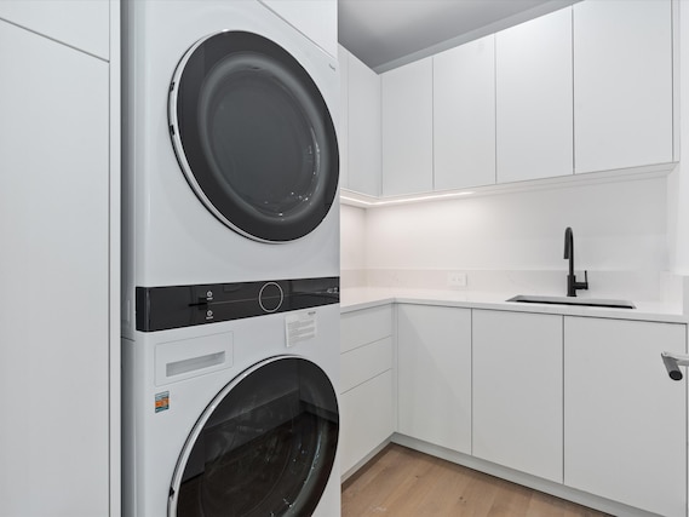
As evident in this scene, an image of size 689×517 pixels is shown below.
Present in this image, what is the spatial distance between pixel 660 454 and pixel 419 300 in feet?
3.85

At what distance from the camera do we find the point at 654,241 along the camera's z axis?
1844 mm

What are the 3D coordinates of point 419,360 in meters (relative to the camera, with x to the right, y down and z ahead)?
(0.42, 0.57, 2.01)

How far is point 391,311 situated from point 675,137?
1.55m

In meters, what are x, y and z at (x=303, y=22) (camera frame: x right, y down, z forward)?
(-0.13, -0.73, 1.12)

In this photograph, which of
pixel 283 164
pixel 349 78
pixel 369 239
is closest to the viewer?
pixel 283 164

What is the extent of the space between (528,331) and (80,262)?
171cm

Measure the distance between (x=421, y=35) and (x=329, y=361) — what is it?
2274mm

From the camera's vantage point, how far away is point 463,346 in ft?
6.11

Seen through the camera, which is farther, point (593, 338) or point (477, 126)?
point (477, 126)

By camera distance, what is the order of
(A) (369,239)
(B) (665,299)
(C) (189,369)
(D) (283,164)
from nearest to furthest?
(C) (189,369)
(D) (283,164)
(B) (665,299)
(A) (369,239)

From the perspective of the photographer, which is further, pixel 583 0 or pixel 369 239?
pixel 369 239

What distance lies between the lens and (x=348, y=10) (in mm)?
2153

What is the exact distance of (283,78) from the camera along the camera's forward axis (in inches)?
40.3

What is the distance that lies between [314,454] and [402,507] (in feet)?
2.51

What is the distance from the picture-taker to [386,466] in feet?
6.38

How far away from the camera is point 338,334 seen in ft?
4.09

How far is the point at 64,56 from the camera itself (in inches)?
27.5

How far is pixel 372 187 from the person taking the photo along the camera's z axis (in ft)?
7.80

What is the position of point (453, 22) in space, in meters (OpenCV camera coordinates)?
(0.70, -1.51, 2.27)

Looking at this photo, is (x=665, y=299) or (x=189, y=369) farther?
(x=665, y=299)

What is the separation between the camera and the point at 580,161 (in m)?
1.74

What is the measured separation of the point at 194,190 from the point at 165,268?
0.19 metres
